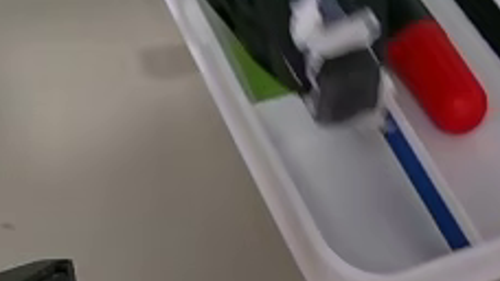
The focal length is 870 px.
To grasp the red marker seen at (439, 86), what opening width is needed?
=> In reality, the red marker seen at (439, 86) is 1.8 centimeters wide.
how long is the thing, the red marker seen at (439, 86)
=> Judging from the image, the red marker seen at (439, 86) is about 3.6 centimeters long.
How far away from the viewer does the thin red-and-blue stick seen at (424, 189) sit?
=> From where the picture was taken, the thin red-and-blue stick seen at (424, 189) is about 23.0 centimeters away.
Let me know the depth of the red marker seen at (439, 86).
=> The red marker seen at (439, 86) is at a depth of 24.5 centimeters.
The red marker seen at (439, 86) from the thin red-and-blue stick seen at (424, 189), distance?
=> From the red marker seen at (439, 86) to the thin red-and-blue stick seen at (424, 189) it is 3.4 centimeters.
